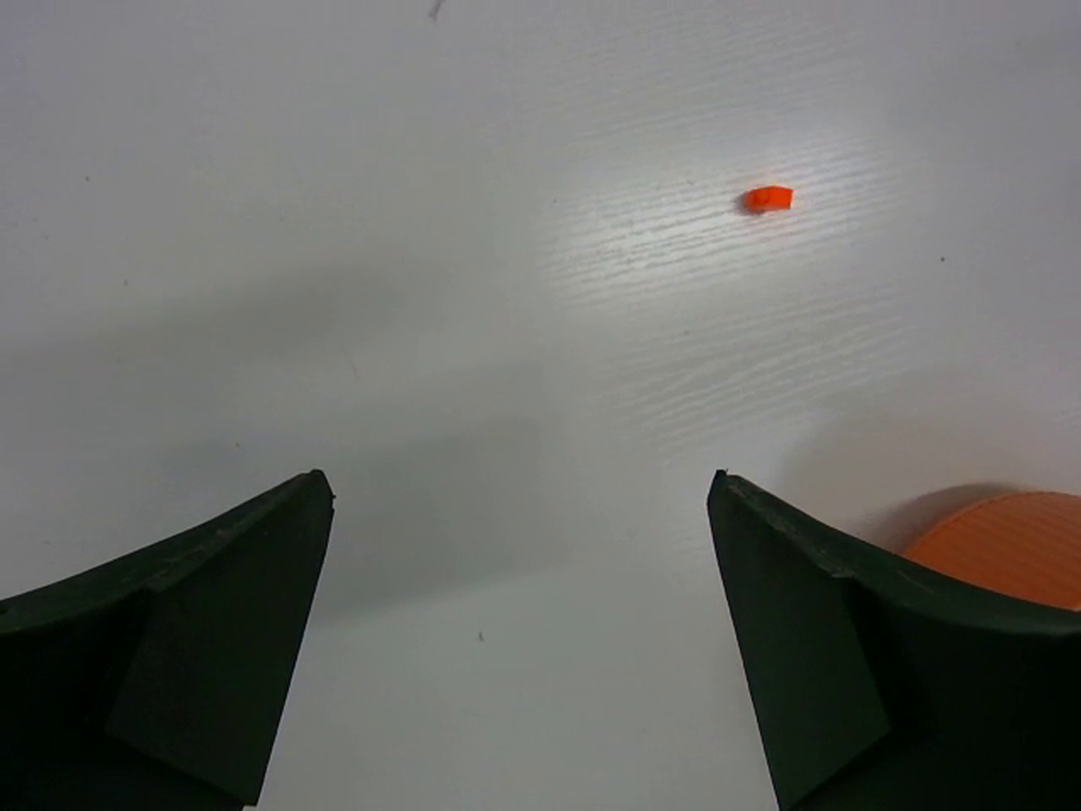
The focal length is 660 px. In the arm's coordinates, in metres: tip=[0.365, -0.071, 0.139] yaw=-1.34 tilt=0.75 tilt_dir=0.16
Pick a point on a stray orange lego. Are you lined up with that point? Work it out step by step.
Stray orange lego: pixel (771, 198)
Where the gripper would land if lowered vertically: (507, 412)
Error right in the picture ≈ 0.109 m
Error up in the picture ≈ 0.086 m
Picture right, in the arm's axes = (cos(yaw), sin(yaw)) = (cos(-1.34), sin(-1.34)) = (0.229, -0.973)
Picture up, in the arm's axes = (-sin(yaw), cos(yaw)) = (0.973, 0.229)
Move = error right × picture right + error up × picture up = 0.109 × (0.229, -0.973) + 0.086 × (0.973, 0.229) = (0.109, -0.086) m
New position = tip + move = (0.365, -0.071) + (0.109, -0.086) = (0.474, -0.157) m
Length of the move = √(0.109² + (-0.086)²) = 0.139 m
Lined up (within 0.02 m)? 0.139 ≥ 0.02, so no
